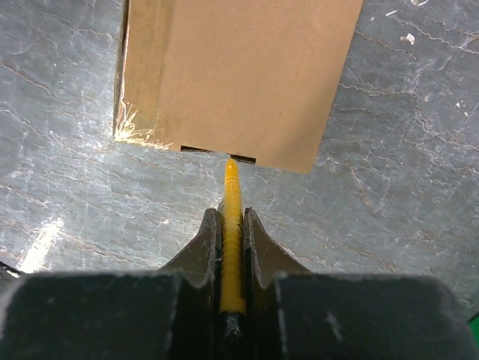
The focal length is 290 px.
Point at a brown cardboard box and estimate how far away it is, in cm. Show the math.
Position in the image: (232, 76)
Opposite edges: (122, 54), (336, 87)
Size in pixels = sqrt((336 - 122)**2 + (87 - 54)**2) = 217 px
Actual size ~ 13.8 cm
Depth = focal length * actual size / size in pixels = 290 * 13.8 / 217 = 18.4 cm
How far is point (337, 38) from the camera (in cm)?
19.2
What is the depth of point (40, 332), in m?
0.037
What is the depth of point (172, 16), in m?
0.165
